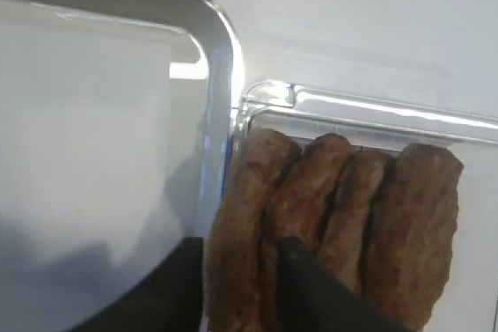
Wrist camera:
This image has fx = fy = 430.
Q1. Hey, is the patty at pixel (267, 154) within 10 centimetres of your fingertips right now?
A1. yep

